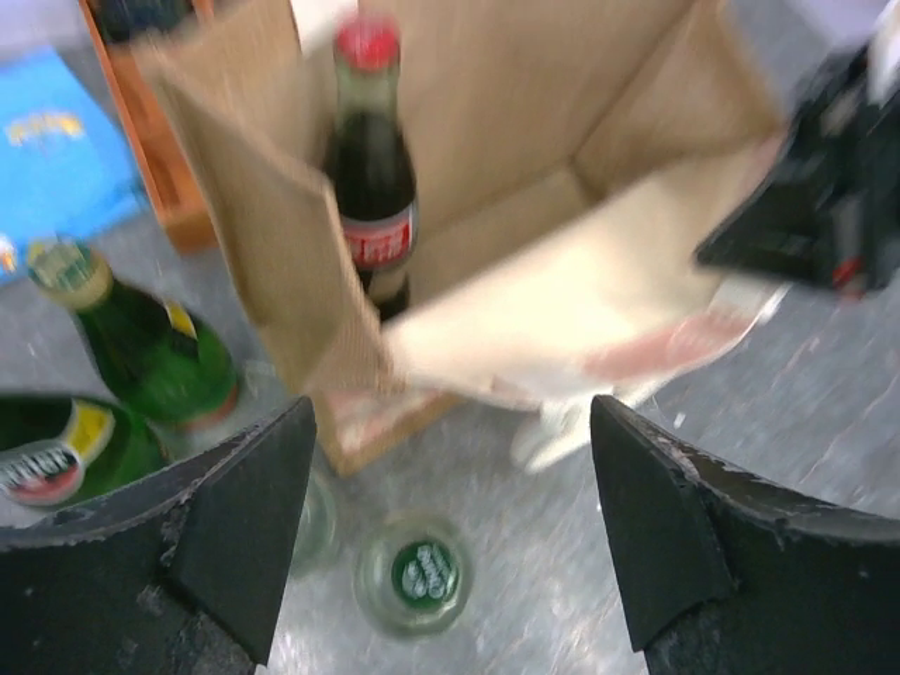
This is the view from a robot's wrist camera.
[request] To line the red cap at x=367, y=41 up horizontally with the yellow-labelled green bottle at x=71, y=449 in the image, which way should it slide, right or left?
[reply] left
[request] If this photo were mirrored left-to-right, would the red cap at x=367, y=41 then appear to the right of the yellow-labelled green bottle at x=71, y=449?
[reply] no
